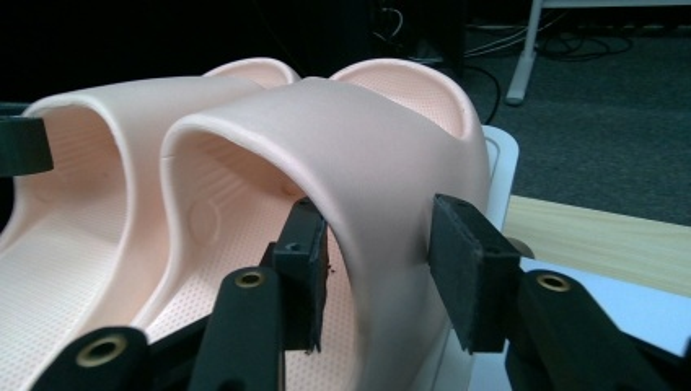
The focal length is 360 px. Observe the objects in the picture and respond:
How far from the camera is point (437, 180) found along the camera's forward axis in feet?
0.340

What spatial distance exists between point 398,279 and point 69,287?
134 millimetres

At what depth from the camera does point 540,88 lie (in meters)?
1.556

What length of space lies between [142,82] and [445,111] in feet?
0.450

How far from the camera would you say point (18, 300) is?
14.0 cm

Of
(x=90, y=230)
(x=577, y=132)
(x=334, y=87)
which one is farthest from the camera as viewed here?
(x=577, y=132)

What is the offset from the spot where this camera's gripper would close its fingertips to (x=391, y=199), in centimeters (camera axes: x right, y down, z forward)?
(0.2, -0.6, -2.8)

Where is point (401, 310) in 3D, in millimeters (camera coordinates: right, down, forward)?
(16, 33, 100)

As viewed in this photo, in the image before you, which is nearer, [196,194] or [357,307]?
[357,307]

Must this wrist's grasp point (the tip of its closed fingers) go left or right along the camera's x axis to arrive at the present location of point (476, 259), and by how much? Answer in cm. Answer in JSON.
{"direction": "right", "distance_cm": 1.7}

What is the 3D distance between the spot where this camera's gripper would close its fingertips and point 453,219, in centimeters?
3.4

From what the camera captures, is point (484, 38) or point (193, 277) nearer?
point (193, 277)

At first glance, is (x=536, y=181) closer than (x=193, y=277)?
No

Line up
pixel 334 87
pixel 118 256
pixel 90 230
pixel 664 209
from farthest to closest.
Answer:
pixel 664 209, pixel 90 230, pixel 118 256, pixel 334 87

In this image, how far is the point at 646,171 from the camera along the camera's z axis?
3.814 feet

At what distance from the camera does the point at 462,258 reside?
0.076m

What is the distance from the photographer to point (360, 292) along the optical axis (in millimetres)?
85

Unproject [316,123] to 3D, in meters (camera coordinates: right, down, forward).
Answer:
(-0.007, -0.018, 0.090)

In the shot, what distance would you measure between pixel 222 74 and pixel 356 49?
4.591 feet

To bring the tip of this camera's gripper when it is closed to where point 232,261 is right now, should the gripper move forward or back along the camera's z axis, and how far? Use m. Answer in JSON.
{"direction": "forward", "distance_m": 0.025}

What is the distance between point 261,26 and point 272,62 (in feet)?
4.381

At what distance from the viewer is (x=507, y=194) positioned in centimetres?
16.7

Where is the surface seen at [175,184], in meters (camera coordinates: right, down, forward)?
(-0.058, -0.004, 0.120)

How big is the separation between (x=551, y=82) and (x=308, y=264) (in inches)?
72.30

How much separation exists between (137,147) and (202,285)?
0.187 feet

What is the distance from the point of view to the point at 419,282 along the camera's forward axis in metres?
0.092

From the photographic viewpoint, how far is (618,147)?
49.14 inches
